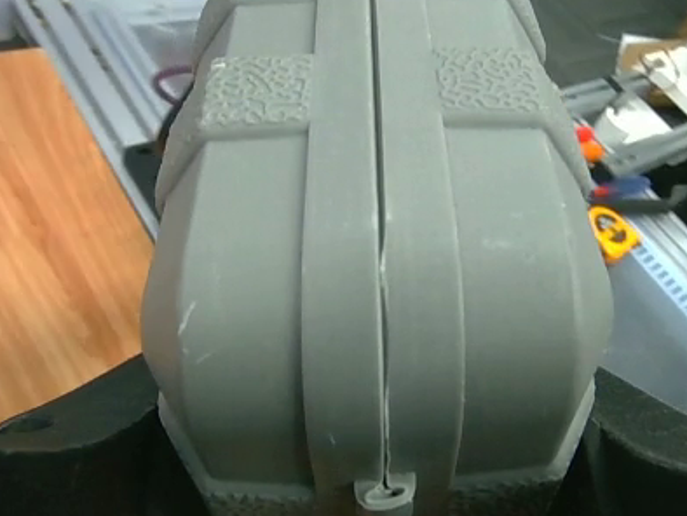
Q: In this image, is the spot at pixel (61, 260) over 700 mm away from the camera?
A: No.
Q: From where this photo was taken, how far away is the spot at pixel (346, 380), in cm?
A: Roughly 6.2 cm.
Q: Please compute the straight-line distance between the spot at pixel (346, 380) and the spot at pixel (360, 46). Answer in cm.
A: They're about 4.2 cm apart.
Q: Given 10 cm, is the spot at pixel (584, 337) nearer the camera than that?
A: Yes.
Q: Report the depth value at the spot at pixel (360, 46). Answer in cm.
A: I'd estimate 8.2 cm.
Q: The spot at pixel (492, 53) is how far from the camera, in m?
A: The depth is 0.082 m.
